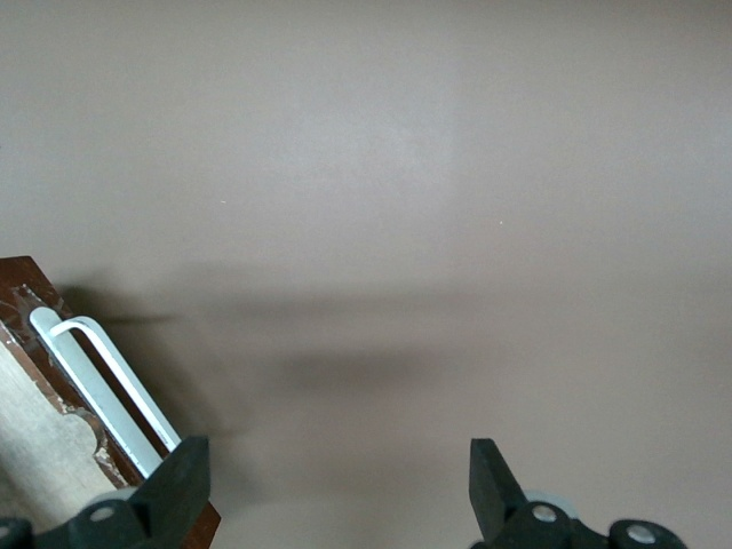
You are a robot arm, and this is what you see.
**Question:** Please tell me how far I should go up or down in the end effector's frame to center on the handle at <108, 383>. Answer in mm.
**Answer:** down by 77 mm

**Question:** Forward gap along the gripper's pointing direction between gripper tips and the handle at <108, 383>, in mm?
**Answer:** about 221 mm

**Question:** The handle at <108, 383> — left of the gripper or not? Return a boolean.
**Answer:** true

